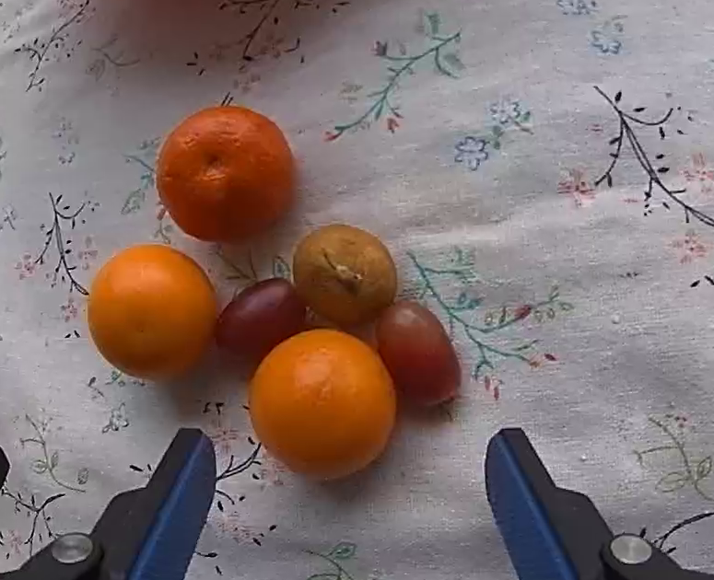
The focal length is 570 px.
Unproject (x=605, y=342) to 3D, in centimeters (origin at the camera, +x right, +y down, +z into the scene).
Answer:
(6.2, 1.3, 13.0)

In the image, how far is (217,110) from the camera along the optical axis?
5.84 inches

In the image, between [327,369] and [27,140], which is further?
[27,140]

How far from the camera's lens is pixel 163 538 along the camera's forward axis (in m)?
0.082

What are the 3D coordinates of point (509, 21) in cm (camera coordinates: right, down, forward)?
(4.7, -8.2, 15.4)

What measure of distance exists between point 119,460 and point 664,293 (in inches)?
6.72

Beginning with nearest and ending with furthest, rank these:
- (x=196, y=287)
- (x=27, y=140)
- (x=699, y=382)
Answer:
(x=699, y=382)
(x=196, y=287)
(x=27, y=140)

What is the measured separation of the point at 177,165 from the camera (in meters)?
0.145

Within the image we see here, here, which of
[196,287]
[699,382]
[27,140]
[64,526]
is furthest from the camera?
[27,140]

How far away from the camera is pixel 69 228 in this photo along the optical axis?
0.642 ft

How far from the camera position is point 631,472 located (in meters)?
0.124

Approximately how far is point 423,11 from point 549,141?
6.1 centimetres

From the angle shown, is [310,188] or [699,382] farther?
[310,188]

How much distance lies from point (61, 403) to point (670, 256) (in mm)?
200

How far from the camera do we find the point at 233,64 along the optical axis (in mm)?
184

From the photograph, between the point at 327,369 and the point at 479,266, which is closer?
the point at 327,369

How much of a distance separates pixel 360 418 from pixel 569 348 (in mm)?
55

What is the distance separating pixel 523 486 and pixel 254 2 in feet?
0.599

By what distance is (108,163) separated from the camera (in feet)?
0.641

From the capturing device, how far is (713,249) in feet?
0.411

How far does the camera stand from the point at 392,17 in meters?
0.167

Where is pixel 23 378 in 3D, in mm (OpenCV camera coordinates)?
(-128, 34, 188)

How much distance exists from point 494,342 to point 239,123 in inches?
3.50
